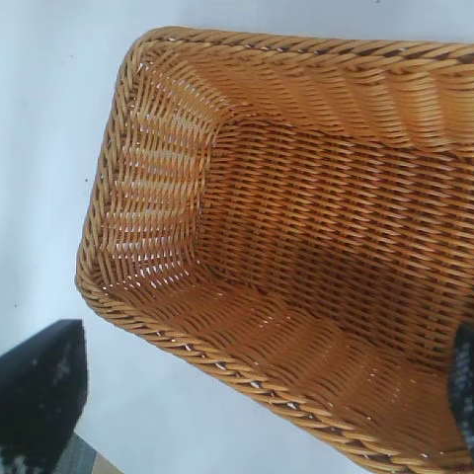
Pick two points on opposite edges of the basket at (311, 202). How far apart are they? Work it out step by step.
Actual size ≈ 19.2 cm
Edge pixels: (321, 438), (343, 41)
Size in the image = √((343 − 321)² + (438 − 41)²) = 398 px
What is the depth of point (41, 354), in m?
0.099
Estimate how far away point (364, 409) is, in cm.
25.0
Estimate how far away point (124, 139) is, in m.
0.337
